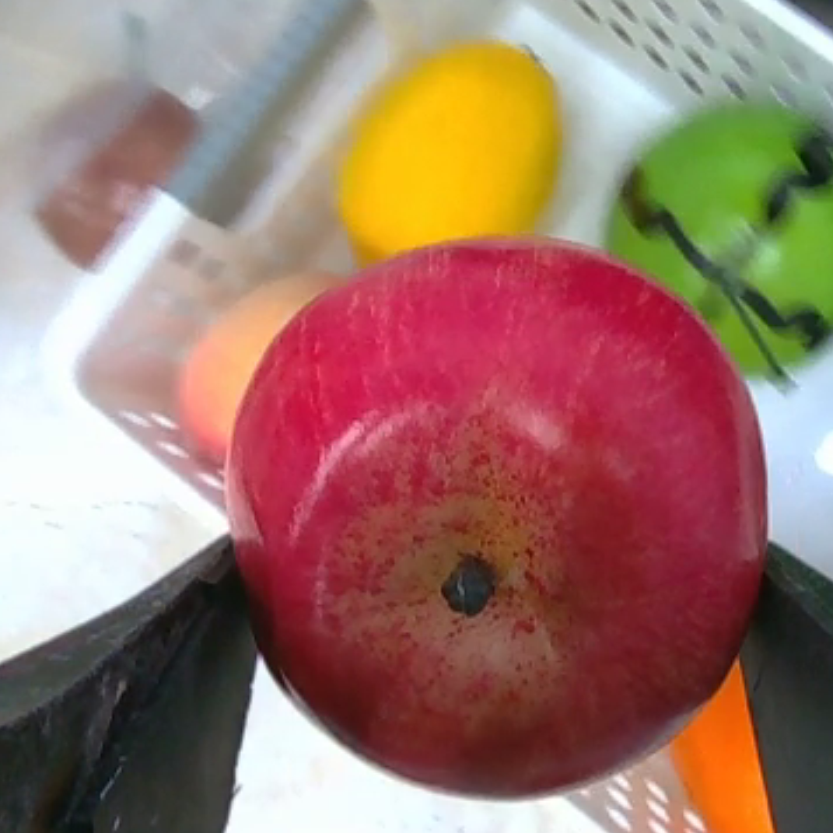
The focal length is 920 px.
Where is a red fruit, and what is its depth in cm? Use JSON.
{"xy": [505, 416], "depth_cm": 10.7}
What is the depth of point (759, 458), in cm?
12.3
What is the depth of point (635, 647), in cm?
11.2
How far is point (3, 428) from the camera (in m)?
0.343
